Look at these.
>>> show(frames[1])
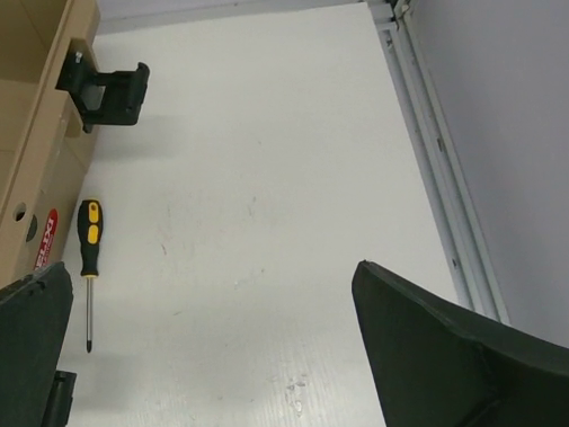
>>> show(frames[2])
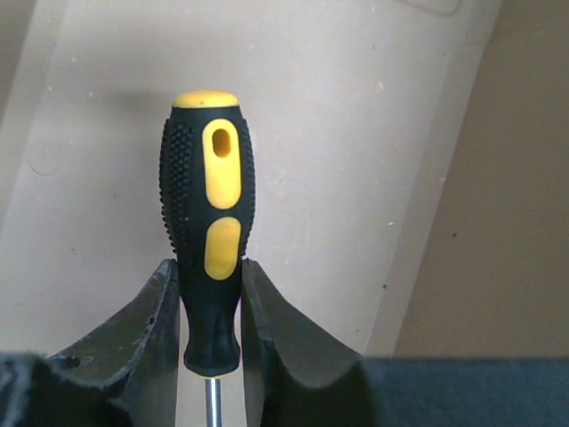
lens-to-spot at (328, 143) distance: 22.4 centimetres
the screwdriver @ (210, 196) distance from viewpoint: 12.4 centimetres
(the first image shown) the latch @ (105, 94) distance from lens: 40.7 centimetres
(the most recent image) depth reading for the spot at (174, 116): 12.5 centimetres
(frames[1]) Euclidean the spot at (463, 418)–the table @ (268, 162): 47.1 centimetres
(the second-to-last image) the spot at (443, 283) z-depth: 52.8 centimetres
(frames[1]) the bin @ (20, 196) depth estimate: 32.9 centimetres
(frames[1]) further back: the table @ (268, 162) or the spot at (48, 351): The table @ (268, 162)
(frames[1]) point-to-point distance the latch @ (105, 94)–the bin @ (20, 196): 12.5 centimetres
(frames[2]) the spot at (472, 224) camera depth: 20.6 centimetres
